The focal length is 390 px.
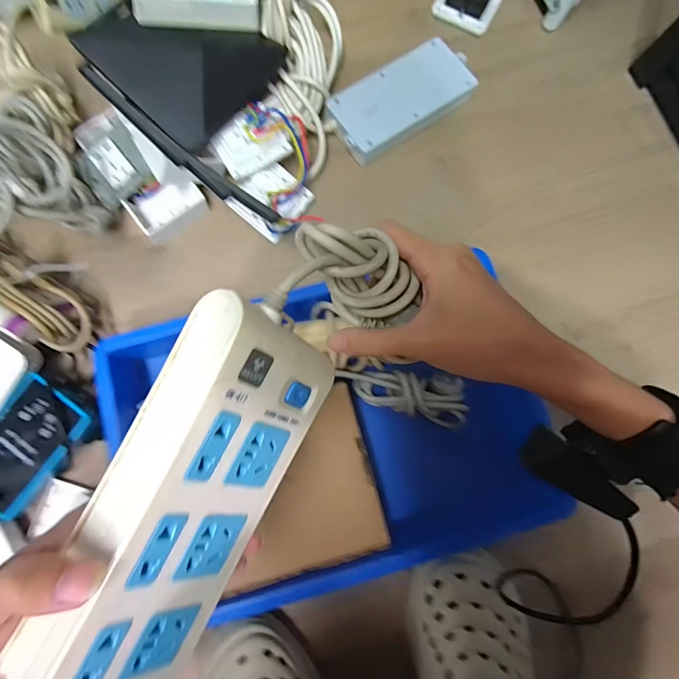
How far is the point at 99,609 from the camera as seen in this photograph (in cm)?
14.5

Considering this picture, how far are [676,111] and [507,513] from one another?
581 millimetres

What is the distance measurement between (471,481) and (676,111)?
571 millimetres

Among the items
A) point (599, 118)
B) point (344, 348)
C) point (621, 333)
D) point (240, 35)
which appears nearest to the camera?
point (344, 348)

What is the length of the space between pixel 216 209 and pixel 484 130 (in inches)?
15.22

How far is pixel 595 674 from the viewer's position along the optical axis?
45.5 cm

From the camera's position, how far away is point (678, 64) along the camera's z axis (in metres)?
0.540

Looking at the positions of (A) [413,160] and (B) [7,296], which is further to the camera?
(A) [413,160]

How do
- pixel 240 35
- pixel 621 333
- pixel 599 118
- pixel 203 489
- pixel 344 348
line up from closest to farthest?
pixel 203 489 → pixel 344 348 → pixel 240 35 → pixel 621 333 → pixel 599 118

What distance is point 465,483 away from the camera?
1.467 ft

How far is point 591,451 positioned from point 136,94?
552 millimetres

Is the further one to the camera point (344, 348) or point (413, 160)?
point (413, 160)

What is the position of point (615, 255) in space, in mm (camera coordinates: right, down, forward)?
(349, -107, 531)

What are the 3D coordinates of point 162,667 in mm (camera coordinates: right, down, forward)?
(-90, 166, 189)

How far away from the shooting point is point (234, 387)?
0.168m

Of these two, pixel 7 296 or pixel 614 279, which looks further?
pixel 614 279

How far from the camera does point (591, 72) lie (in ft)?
1.932

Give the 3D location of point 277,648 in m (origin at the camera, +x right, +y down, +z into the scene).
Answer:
(-0.063, 0.302, 0.376)

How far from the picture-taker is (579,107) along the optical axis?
1.914 ft

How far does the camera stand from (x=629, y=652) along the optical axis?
0.462 metres

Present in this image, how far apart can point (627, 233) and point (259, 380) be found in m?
0.557

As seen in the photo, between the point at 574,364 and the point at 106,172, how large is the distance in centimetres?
51.4

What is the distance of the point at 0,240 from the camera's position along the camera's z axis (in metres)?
0.442
